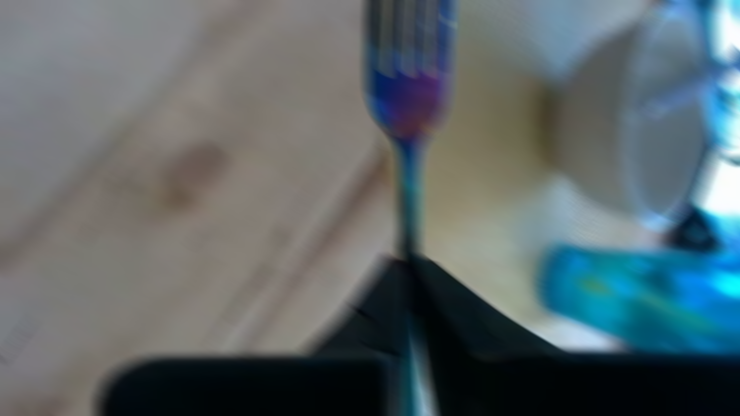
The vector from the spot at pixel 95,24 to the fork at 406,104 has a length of 0.12 metres.
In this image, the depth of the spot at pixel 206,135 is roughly 0.16 metres.
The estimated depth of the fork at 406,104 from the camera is 0.10 metres.
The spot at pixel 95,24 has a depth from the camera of 0.14 metres.
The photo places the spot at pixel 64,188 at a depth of 0.14 metres.
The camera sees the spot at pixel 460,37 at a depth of 0.24 metres.
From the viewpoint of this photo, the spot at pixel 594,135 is 0.24 metres away.
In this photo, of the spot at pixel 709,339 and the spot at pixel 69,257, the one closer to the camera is the spot at pixel 69,257.
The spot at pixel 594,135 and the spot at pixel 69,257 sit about 0.28 metres from each other.
